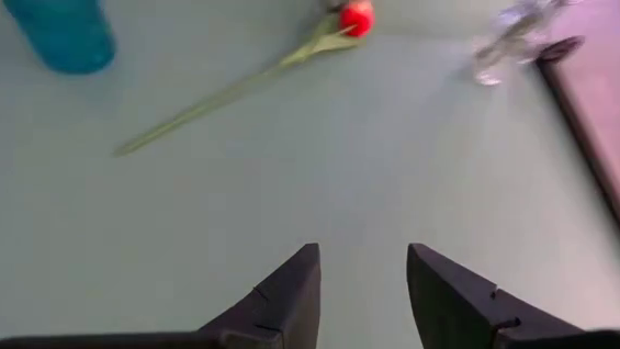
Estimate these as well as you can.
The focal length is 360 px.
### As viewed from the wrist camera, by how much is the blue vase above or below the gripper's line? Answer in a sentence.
Relative to where the jaws point in the wrist view, the blue vase is 3.3 inches up.

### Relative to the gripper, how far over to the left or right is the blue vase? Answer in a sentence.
The lateral shift required before the jaws line up with the blue vase is 9.0 inches left.

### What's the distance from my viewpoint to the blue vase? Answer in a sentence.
The camera is separated from the blue vase by 11.0 inches.

